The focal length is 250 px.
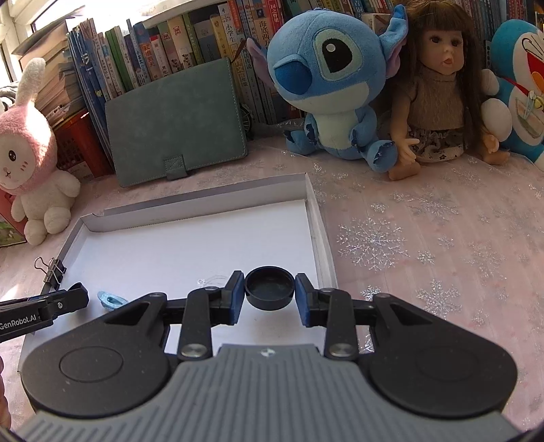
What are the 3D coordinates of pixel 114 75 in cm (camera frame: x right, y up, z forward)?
(-25.2, 23.1, 31.0)

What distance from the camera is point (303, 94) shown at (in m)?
0.241

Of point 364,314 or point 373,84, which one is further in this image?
point 373,84

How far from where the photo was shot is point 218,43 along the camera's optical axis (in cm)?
32.4

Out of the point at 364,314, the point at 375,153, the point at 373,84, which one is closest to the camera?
the point at 364,314

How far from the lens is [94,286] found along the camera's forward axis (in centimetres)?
22.4

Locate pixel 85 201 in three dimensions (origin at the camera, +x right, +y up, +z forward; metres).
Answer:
(-0.326, 0.028, 0.366)

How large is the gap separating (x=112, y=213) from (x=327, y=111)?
0.282m

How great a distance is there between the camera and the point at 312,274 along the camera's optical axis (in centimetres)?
19.7

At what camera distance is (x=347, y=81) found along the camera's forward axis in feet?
0.691

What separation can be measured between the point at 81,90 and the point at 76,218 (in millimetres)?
222

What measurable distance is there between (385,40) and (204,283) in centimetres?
29.8

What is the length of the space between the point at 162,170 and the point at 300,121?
21.5cm

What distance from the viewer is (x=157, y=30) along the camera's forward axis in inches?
11.32

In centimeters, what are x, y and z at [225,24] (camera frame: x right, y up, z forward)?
(-6.4, 28.8, 29.6)

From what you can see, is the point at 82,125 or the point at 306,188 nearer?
the point at 306,188

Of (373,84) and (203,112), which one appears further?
(203,112)

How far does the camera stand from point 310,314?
9.3 centimetres

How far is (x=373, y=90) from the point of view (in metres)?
0.221

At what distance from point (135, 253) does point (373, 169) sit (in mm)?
279

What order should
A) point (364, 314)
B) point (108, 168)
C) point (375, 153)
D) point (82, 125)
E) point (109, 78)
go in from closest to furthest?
point (364, 314) → point (375, 153) → point (109, 78) → point (82, 125) → point (108, 168)

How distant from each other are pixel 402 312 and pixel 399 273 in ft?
0.418

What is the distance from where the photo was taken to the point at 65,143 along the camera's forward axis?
34.8 cm
